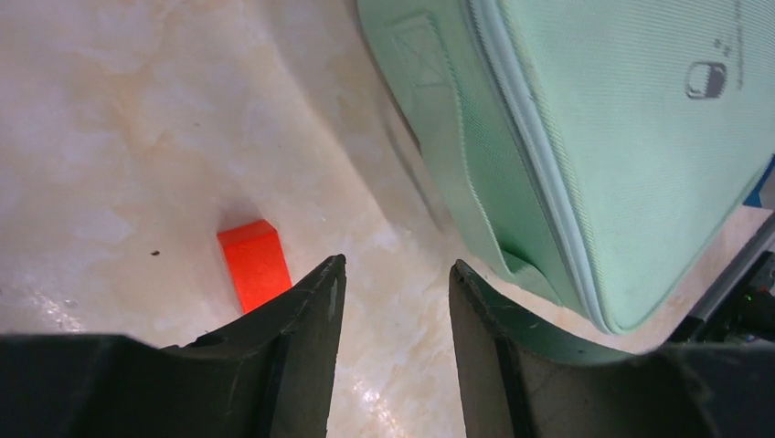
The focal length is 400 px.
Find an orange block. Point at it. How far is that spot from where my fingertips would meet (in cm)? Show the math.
Where the fingertips would meet: at (394, 270), depth ~ 14.9 cm
Orange block: at (251, 246), depth ~ 18.1 cm
Ahead = object depth - fingertip depth = 18.1 - 14.9 = 3.2 cm
Right of the fingertips ~ -6.5 cm
Down from the fingertips ~ -0.7 cm
Total distance = sqrt(ahead**2 + right**2 + down**2) = sqrt(3.2**2 + (-6.5)**2 + (-0.7)**2) = 7.3 cm
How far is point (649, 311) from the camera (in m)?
0.245
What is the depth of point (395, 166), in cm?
23.7
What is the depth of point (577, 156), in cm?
16.5
